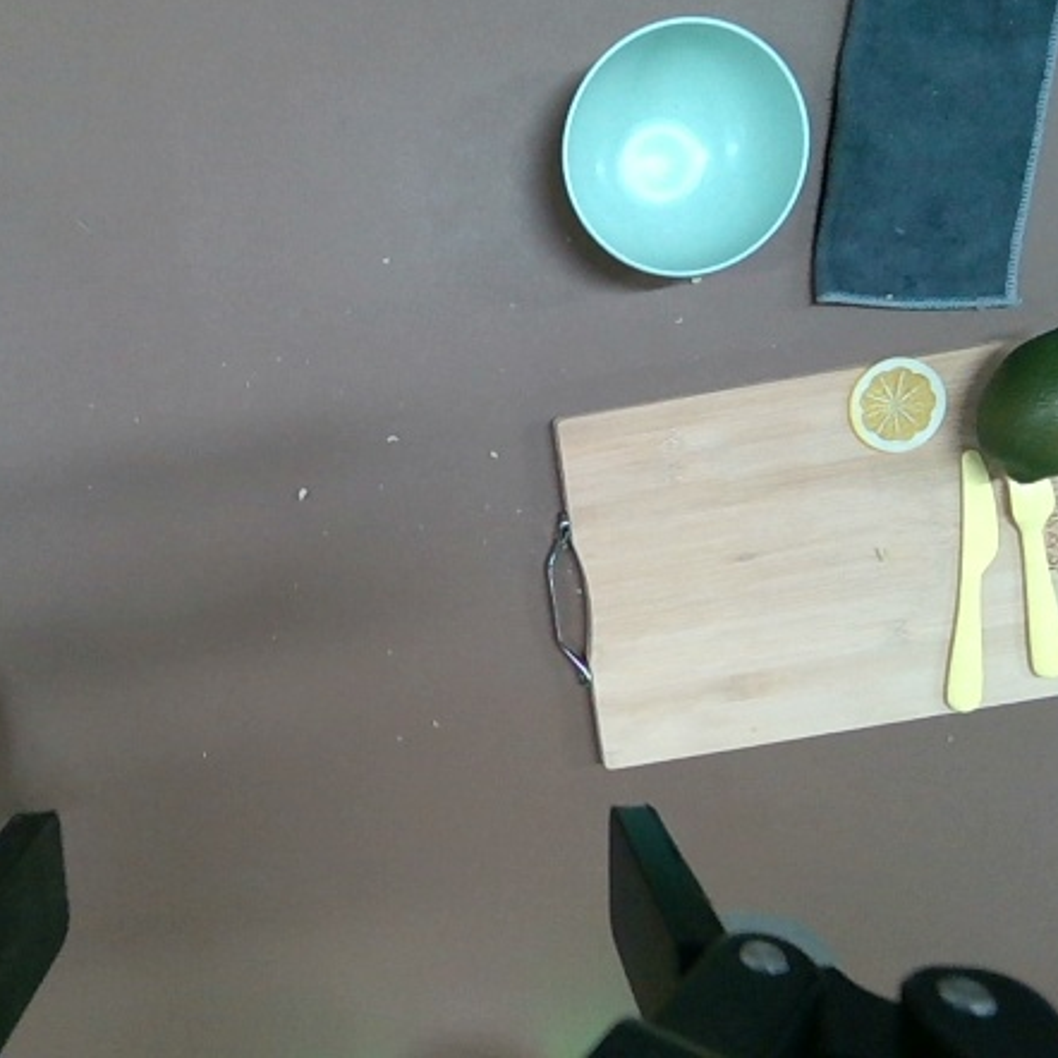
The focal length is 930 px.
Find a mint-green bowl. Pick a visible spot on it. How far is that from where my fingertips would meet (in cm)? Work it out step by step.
Where the fingertips would meet: at (339, 824), depth ≈ 16.4 cm
Mint-green bowl: at (690, 123), depth ≈ 53.3 cm
Ahead = object depth − fingertip depth = 53.3 − 16.4 = 36.9 cm
Right of the fingertips ≈ 17.9 cm
Down from the fingertips ≈ -27.0 cm
Total distance = √(ahead² + right² + down²) = √(36.9² + 17.9² + (-27.0)²) = 49.1 cm
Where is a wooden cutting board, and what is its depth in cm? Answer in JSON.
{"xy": [769, 561], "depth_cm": 58.4}
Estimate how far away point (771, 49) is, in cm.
49.1
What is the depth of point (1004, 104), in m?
0.537
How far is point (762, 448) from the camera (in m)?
0.570
